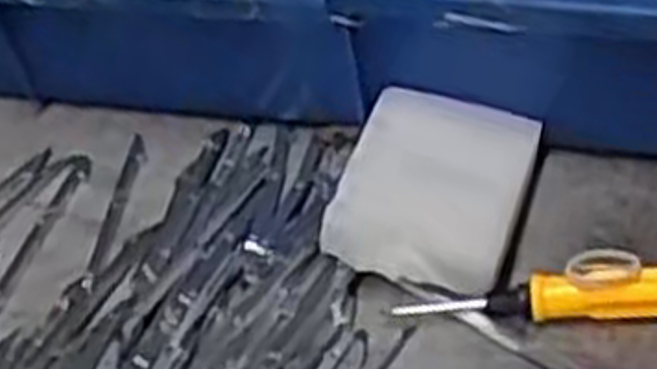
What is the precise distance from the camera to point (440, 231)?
0.46 m

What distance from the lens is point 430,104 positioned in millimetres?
503

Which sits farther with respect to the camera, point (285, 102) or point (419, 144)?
point (285, 102)

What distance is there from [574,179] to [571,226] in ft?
0.06

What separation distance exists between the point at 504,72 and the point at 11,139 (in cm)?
20.9

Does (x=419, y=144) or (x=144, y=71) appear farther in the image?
(x=144, y=71)

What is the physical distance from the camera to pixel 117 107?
1.872 feet

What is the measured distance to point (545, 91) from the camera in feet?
1.59

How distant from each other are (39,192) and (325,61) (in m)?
0.12

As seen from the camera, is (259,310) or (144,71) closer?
(259,310)

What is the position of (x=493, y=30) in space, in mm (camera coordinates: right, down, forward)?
(55, -52, 465)

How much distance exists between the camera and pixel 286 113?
0.54 meters

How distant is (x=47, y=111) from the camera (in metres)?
0.58

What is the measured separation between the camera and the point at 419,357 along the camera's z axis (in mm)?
447

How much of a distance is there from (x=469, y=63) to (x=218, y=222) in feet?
0.35

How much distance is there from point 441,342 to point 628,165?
4.04 inches

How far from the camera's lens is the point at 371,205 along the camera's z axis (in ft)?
1.52

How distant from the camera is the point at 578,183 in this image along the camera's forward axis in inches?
19.78

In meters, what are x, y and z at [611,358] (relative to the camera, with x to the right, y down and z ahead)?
(0.089, 0.055, 0.433)

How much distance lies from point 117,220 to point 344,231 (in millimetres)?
104

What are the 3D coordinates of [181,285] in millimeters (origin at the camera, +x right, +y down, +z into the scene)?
(-50, 34, 477)
